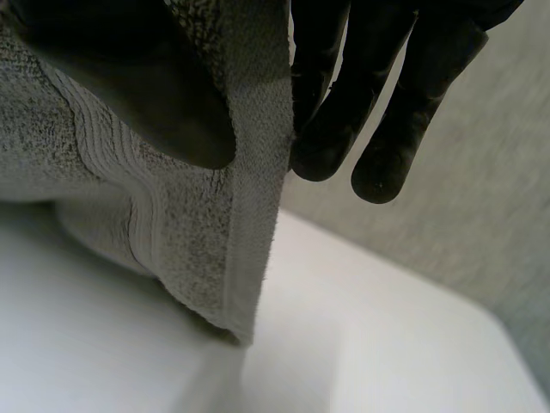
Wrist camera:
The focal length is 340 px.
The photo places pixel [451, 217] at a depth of 58.6 centimetres.
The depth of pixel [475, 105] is 54.0 centimetres.
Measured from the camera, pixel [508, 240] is 56.7 centimetres away.
